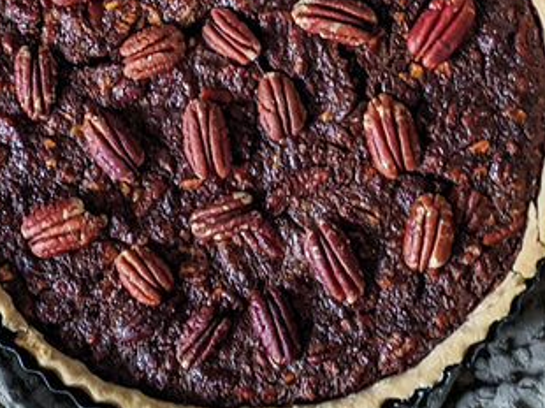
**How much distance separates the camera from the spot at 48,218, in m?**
0.640 m from the camera.

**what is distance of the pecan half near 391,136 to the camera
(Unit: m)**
Estimated at 0.643 m.

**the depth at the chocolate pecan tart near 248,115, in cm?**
Approximately 65.2 cm.

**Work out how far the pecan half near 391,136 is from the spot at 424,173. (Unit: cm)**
Close to 1.9 cm.

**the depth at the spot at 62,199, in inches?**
25.3 in or so.

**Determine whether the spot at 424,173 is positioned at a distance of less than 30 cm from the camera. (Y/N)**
N

